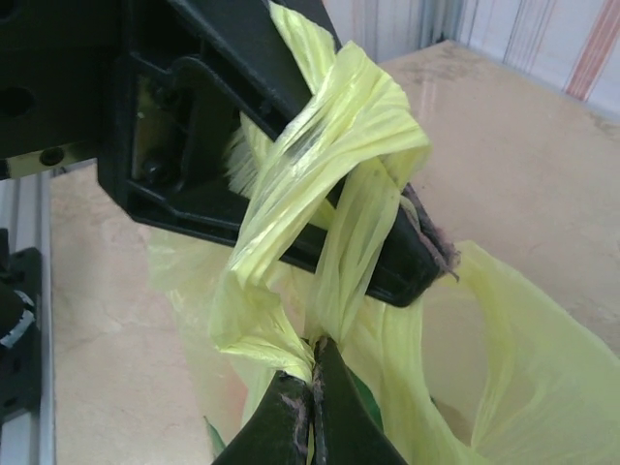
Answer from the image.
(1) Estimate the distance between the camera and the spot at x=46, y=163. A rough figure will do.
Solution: Approx. 96 mm.
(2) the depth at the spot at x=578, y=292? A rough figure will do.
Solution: Approx. 341 mm.
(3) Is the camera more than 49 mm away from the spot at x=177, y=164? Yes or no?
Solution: Yes.
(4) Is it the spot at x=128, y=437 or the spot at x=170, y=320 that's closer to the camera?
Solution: The spot at x=128, y=437.
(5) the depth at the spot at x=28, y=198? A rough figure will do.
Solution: Approx. 518 mm.
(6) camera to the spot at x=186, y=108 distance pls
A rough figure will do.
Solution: Approx. 86 mm.
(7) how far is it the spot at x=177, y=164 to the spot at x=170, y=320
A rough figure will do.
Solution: Approx. 306 mm.
